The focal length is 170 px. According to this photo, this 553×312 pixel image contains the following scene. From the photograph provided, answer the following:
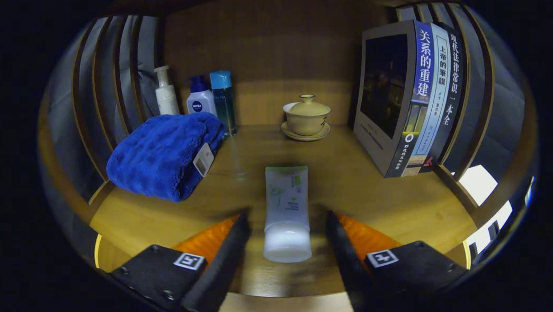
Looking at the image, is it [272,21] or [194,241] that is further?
[272,21]

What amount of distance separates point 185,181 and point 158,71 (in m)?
0.298

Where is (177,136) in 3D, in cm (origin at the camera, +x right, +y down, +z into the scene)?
(-14.9, -3.2, 23.0)

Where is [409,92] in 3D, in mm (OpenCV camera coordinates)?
(153, -83, 144)

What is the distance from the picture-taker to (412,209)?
164mm

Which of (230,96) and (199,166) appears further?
(230,96)

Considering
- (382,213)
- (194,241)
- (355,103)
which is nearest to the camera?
(194,241)

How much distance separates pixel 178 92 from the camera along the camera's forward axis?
360 millimetres

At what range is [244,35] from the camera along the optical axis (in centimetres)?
27.2

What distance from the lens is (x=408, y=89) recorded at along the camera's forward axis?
146 mm

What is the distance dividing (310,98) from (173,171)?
27.8 cm

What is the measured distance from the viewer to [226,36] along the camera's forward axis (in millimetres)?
272

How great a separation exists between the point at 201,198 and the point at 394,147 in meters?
0.272

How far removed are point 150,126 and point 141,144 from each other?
0.209 ft

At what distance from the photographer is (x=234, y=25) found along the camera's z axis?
9.98 inches

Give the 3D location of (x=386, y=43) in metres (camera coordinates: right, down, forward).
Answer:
(0.152, -0.180, 0.155)

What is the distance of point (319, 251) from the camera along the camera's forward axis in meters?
0.144

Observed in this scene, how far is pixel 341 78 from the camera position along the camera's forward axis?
32.6cm

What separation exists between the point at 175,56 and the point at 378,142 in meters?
0.481

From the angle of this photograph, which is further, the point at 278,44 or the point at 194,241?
the point at 278,44

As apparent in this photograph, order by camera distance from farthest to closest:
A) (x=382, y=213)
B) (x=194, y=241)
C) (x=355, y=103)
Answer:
(x=355, y=103) > (x=382, y=213) > (x=194, y=241)

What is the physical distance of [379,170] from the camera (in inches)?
9.46

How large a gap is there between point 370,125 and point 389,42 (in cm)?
16.9
